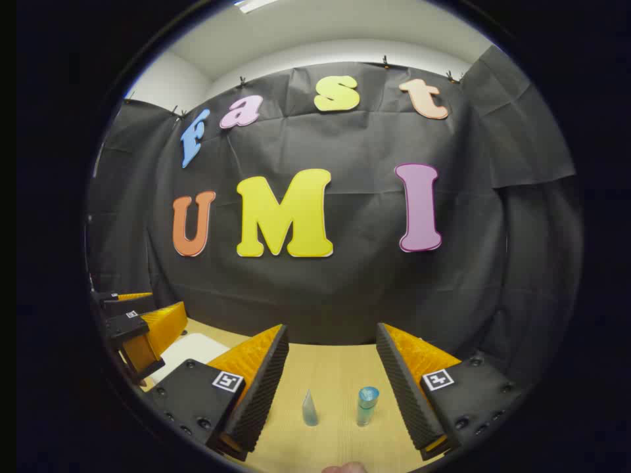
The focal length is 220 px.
- Check: the black cloth wall at (332, 289) nearer than 10 in to camera?
A. Yes B. No
- B
- Check: the point at (435, 141) nearer than 12 in to camera?
A. Yes B. No
- B
- Check: the blue-capped tube at (366, 405) nearer than 20 in to camera?
A. Yes B. No
- A
- Check: the point at (348, 122) nearer than 40 in to camera?
A. Yes B. No
- A
- Check: the point at (403, 142) nearer than 13 in to camera?
A. No B. Yes
- A
